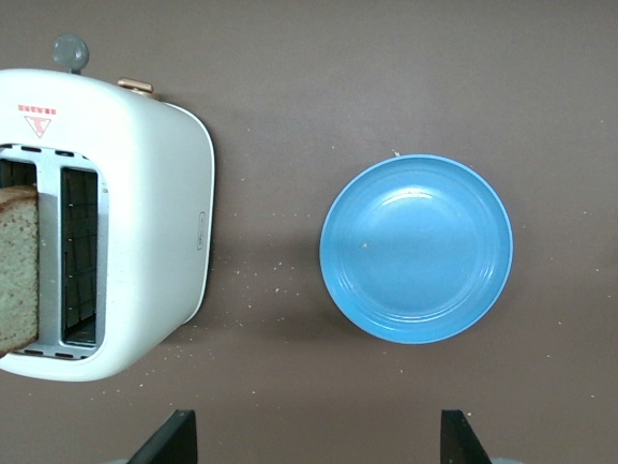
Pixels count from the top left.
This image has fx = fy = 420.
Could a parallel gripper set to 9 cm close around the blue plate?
No.
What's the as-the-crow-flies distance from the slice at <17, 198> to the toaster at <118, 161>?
Around 6.7 cm, point to point.
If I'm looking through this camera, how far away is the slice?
It's 26.7 cm away.
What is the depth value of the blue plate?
Its depth is about 44.6 cm.
